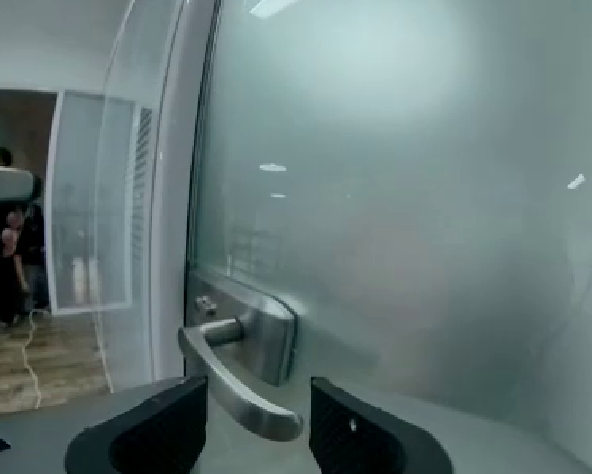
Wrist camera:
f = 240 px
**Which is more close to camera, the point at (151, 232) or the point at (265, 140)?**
the point at (265, 140)

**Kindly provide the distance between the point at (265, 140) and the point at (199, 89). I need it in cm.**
14.1 cm

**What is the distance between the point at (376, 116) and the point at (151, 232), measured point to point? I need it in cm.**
24.6 cm

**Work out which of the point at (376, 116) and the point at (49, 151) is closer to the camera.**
the point at (376, 116)

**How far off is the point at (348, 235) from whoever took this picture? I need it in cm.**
14.5 cm

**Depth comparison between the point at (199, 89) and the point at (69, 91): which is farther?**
the point at (69, 91)

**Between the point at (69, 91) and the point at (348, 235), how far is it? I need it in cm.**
272.5 cm

